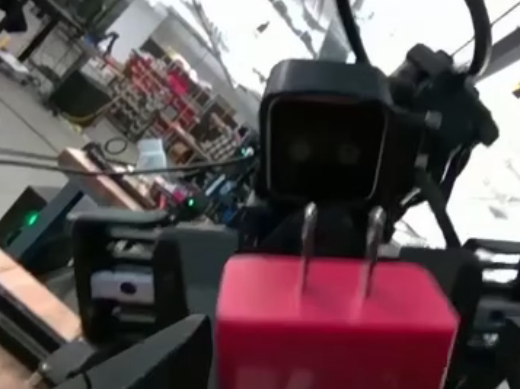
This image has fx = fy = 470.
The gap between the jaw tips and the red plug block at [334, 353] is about 2.5 cm.
